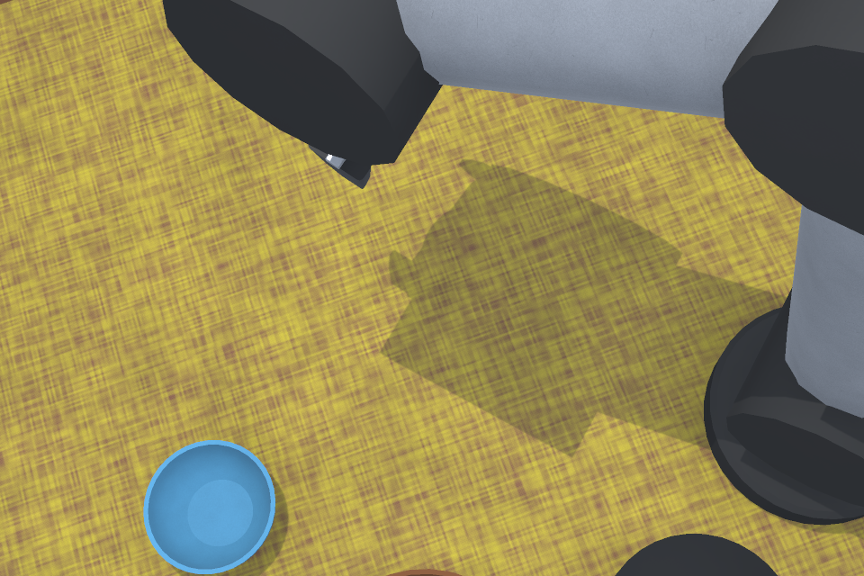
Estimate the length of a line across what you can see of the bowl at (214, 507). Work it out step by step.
Actual size ≈ 8.3 cm
Edges: (144, 507), (274, 507)
Size in the image = 274 − 144 = 130 px
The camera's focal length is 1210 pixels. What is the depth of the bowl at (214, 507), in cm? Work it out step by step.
Depth = focal length × actual size / size in the image = 1210 × 8.3 / 130 = 77.3 cm
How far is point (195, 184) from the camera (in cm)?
87.4
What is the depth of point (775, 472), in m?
0.747
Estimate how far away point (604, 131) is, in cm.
86.6
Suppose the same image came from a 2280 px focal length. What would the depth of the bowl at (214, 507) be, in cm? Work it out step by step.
Depth = focal length × actual size / size in the image = 2280 × 8.3 / 130 = 145.6 cm
